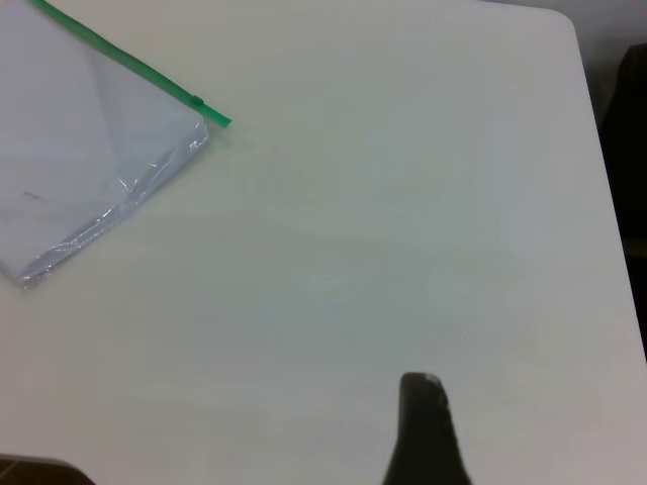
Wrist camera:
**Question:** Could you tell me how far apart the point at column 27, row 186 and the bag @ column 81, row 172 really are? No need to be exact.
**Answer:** about 4cm

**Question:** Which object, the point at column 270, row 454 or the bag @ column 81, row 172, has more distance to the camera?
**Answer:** the bag @ column 81, row 172

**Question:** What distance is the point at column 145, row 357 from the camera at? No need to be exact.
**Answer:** about 46cm

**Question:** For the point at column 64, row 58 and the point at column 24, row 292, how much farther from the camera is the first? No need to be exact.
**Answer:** about 12cm

